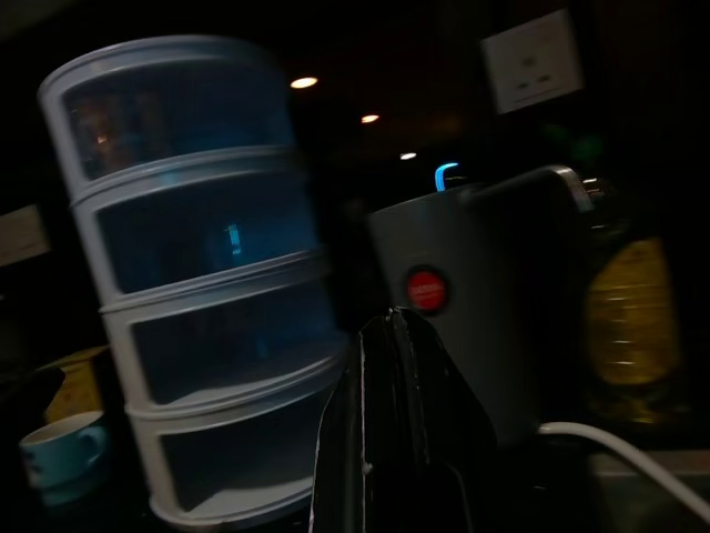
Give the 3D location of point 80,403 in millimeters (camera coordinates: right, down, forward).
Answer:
(-367, 198, 587)

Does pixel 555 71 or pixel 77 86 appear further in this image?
pixel 555 71

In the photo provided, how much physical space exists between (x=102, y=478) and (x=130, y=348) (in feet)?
0.84

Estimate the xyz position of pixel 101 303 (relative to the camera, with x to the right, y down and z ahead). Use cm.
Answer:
(-23.4, 4.5, 40.6)

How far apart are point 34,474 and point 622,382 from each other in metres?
0.63

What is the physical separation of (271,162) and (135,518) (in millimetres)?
376

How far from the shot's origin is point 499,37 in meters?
0.47

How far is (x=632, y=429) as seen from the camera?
407 millimetres

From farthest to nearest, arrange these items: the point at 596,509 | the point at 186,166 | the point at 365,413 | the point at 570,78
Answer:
1. the point at 570,78
2. the point at 186,166
3. the point at 596,509
4. the point at 365,413

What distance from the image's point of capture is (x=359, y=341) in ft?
0.28

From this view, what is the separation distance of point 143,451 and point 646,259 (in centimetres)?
48.6

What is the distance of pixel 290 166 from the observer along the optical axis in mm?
433

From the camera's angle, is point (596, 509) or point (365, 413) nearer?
point (365, 413)

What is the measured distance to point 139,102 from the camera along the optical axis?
40.1cm

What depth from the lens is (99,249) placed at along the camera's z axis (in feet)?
1.28

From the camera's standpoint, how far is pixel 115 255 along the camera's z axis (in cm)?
39.8

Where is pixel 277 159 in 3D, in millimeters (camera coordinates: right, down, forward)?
(-75, -88, 418)

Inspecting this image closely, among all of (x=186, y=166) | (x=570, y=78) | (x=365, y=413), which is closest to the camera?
(x=365, y=413)

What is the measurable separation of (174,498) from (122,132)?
329mm

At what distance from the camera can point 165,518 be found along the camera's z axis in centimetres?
40.0

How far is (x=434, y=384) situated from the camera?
0.249ft

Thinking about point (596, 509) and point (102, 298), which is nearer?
point (596, 509)

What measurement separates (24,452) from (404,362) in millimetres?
613
